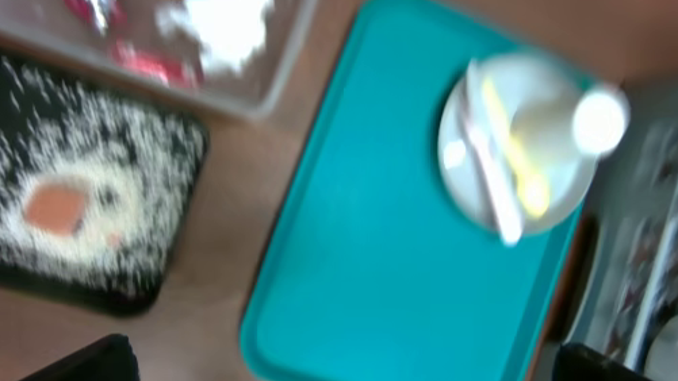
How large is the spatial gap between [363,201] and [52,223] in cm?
28.2

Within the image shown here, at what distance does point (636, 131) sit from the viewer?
0.463 metres

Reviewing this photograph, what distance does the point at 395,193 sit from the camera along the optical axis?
45.3 cm

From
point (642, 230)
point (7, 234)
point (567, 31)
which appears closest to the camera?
point (7, 234)

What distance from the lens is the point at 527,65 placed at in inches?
18.49

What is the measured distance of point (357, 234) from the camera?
1.463ft

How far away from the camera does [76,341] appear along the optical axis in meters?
0.401

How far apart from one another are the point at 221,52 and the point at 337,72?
0.359 ft

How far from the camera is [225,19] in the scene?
382 millimetres

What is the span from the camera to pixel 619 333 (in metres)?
0.412

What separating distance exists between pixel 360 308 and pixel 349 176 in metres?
0.136

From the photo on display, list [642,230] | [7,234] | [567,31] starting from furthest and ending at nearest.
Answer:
1. [567,31]
2. [642,230]
3. [7,234]

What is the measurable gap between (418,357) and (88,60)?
43.1cm

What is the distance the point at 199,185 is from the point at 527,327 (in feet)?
1.237

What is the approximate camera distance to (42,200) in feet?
1.261

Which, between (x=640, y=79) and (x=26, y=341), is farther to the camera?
(x=640, y=79)

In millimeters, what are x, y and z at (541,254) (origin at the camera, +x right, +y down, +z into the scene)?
(227, 72, 485)

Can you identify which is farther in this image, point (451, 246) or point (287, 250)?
point (451, 246)

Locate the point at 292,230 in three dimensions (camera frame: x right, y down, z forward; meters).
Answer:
(-0.045, 0.040, 0.433)

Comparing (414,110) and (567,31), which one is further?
(567,31)

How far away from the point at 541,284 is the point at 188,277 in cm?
37.3

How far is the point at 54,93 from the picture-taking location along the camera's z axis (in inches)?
15.53

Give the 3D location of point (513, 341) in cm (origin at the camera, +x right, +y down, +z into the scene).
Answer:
(19.4, 16.8, 47.9)
